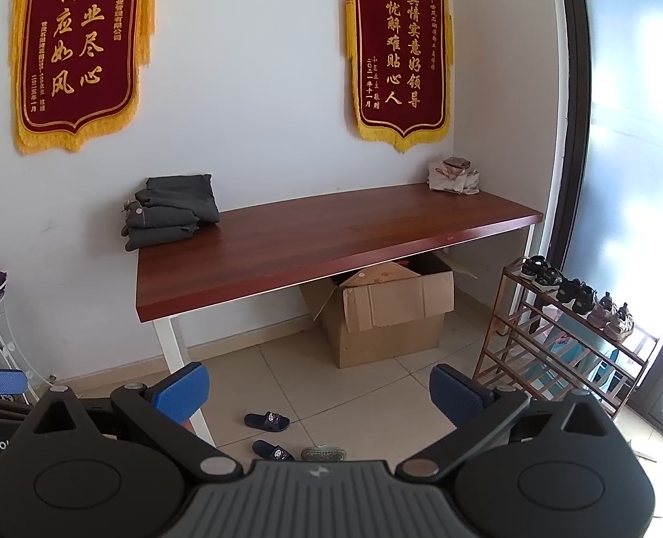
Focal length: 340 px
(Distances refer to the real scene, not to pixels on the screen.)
How far is pixel (406,93) away from pixel (306,454)?
Answer: 6.1ft.
Let me know the depth of pixel (258,392).
Answer: 5.4ft.
how far away is pixel (306,454) from the camera in this shot
Answer: 4.1ft.
What's the depth of pixel (133,254) in this frame?
Answer: 4.8ft.
Is pixel (406,93) nearer than 3ft to the camera or not? Yes or no?
Answer: No.
What's the spatial distance between pixel (133,254) and pixel (258,392)?
Answer: 3.0ft.
Are the camera and pixel (232,125) more than 3ft apart? Yes or no?
Answer: Yes.
What is the distance between the camera and pixel (574,321)?
Answer: 4.3ft.
